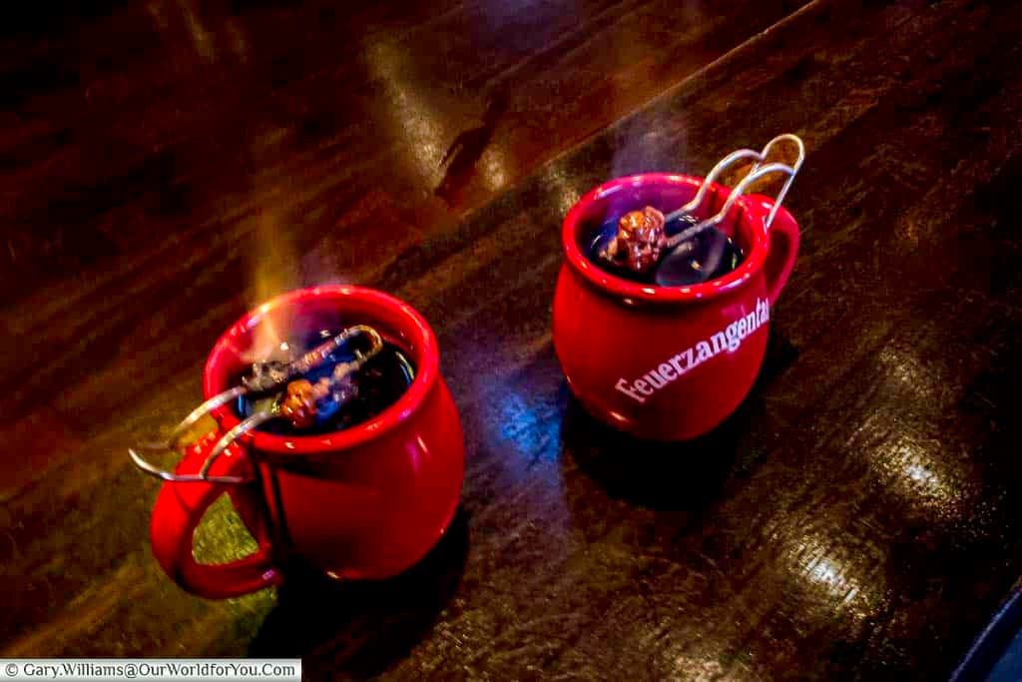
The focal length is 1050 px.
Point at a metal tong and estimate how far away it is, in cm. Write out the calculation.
Pixel: (258, 418)
Opposite edges: (144, 471), (375, 331)
Span in the image = √((375 - 144)² + (471 - 331)²) = 270 px
Actual span ≈ 9.3 cm
Depth = focal length · actual span / span in the image = 1050 · 9.3 / 270 = 36.2 cm
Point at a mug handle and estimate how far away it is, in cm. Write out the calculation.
Pixel: (188, 516)
Opposite edges: (193, 444), (221, 598)
Span in the image = √((221 - 193)² + (598 - 444)²) = 157 px
Actual span ≈ 5.1 cm
Depth = focal length · actual span / span in the image = 1050 · 5.1 / 157 = 34.1 cm
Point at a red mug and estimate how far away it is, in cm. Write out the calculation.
Pixel: (322, 473)
Opposite edges: (178, 581), (438, 366)
Span in the image = √((438 - 178)² + (581 - 366)²) = 337 px
Actual span ≈ 11.7 cm
Depth = focal length · actual span / span in the image = 1050 · 11.7 / 337 = 36.5 cm
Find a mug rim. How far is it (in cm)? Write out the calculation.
Pixel: (353, 431)
Opposite edges: (205, 394), (437, 349)
Span in the image = √((437 - 205)² + (394 - 349)²) = 236 px
Actual span ≈ 8.2 cm
Depth = focal length · actual span / span in the image = 1050 · 8.2 / 236 = 36.5 cm
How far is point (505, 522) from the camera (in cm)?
42.6
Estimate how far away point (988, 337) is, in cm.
48.2
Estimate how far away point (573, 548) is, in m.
0.415
